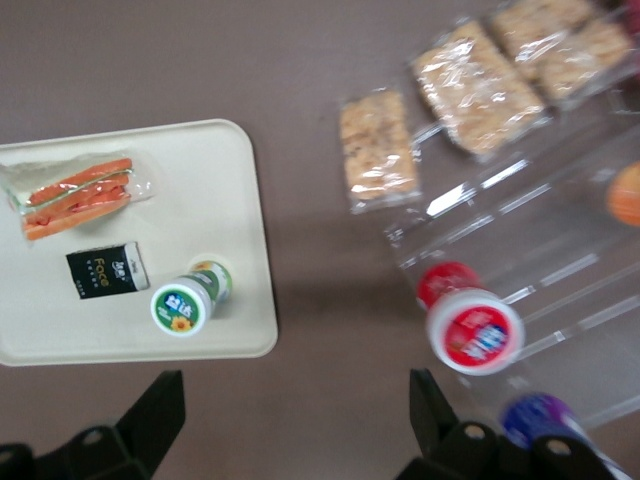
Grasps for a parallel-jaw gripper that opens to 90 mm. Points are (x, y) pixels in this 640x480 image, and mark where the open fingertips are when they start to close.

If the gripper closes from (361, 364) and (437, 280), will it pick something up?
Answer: No

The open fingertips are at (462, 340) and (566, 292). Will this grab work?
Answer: No

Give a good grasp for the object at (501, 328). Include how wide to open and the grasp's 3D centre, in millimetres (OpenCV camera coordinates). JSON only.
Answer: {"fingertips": [[417, 342], [516, 291]], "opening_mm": 78, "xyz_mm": [101, 55, 276]}

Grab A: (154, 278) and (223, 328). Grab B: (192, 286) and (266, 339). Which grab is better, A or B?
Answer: A

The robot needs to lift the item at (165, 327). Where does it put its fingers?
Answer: [[165, 271], [218, 326]]

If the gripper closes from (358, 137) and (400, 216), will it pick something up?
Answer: No

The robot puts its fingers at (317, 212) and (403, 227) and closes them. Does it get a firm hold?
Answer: No

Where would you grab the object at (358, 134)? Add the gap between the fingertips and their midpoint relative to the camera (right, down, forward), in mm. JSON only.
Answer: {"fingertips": [[333, 155], [421, 139]], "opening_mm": 84, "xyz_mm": [50, -88, 366]}

